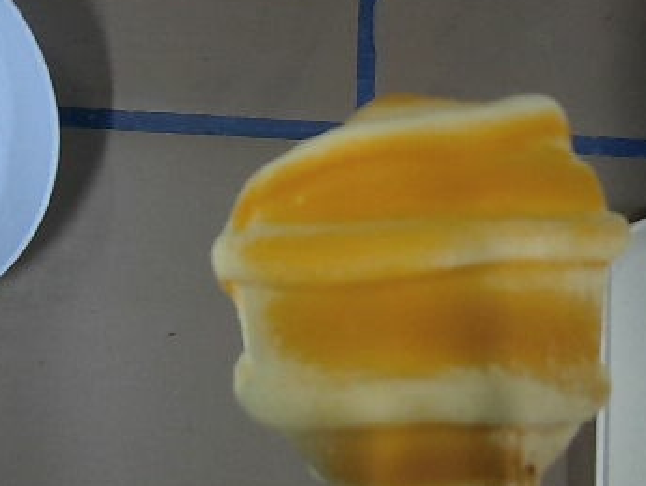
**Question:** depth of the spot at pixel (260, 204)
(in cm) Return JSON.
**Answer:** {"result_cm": 14.3}

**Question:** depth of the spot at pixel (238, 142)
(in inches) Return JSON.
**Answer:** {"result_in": 17.3}

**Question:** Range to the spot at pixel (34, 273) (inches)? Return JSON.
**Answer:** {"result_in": 17.6}

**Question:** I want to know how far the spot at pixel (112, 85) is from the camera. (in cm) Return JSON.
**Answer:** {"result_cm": 43.2}

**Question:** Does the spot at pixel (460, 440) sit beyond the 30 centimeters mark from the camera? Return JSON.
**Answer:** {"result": false}

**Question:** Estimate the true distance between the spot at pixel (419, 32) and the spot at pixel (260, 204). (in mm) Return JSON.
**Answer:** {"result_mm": 313}

